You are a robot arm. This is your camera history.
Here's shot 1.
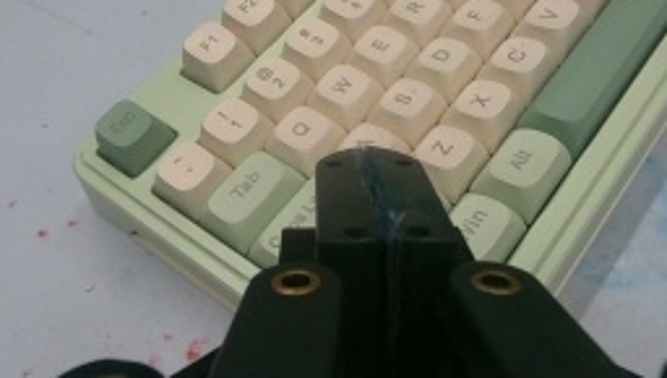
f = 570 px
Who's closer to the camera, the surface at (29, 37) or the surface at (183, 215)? surface at (183, 215)
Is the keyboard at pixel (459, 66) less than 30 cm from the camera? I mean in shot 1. Yes
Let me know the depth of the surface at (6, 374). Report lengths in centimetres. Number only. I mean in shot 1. 17.2
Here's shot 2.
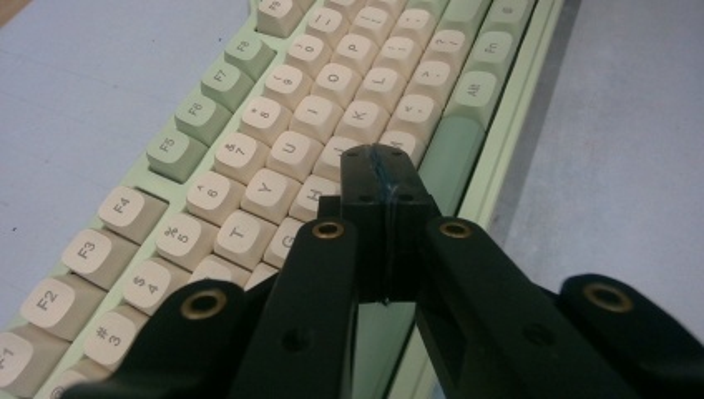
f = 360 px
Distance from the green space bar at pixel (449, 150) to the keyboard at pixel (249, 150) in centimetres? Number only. 7.5
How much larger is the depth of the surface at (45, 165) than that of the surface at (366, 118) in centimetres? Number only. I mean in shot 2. 6.5
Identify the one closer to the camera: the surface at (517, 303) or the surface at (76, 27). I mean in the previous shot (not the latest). surface at (517, 303)
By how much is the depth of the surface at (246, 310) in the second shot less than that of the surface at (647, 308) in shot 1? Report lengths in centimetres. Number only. 8.1
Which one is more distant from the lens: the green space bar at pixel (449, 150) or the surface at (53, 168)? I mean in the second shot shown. surface at (53, 168)
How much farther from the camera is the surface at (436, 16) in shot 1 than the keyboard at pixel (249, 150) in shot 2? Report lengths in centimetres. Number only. 4.0
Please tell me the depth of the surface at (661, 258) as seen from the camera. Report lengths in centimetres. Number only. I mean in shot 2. 12.7
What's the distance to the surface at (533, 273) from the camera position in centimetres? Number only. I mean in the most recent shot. 13.2
